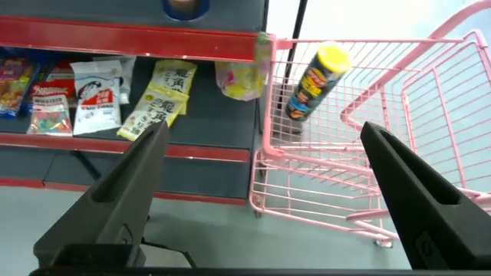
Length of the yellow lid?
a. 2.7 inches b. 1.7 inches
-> a
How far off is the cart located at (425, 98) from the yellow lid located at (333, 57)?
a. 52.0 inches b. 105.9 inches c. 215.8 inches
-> a
